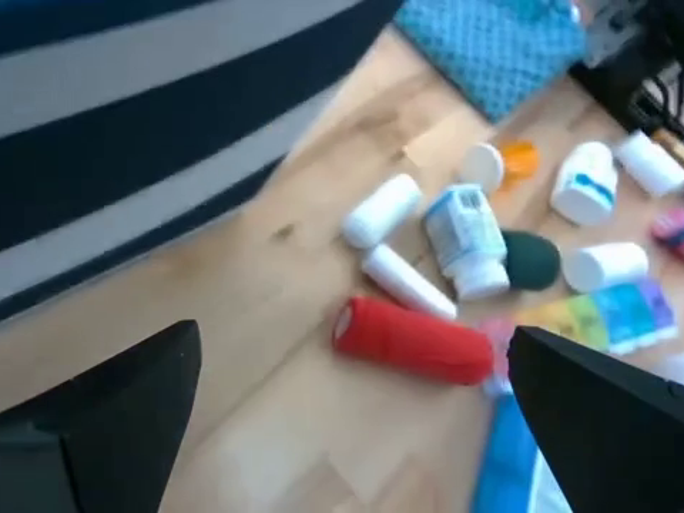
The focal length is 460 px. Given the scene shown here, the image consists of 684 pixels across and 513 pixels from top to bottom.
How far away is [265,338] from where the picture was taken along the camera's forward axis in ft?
0.98

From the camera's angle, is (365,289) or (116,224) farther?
(365,289)

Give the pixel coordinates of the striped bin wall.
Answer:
(69, 130)

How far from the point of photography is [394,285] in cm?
33.3

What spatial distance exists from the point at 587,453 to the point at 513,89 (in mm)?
478

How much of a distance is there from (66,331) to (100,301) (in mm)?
25

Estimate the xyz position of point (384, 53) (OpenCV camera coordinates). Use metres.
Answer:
(0.041, -0.203, 0.466)

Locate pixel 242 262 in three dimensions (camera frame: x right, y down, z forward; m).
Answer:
(-0.068, 0.004, 0.312)

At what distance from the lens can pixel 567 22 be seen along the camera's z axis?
54.7 centimetres

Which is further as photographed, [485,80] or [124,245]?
[485,80]

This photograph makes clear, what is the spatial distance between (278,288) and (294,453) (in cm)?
10.6

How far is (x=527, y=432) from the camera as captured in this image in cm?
30.1

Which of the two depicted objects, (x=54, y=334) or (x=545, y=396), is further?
(x=54, y=334)

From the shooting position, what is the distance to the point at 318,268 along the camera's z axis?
334 millimetres

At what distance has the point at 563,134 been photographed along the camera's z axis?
1.747 feet

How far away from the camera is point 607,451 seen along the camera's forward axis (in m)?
0.08

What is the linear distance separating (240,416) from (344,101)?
28.2cm

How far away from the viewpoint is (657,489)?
0.224ft
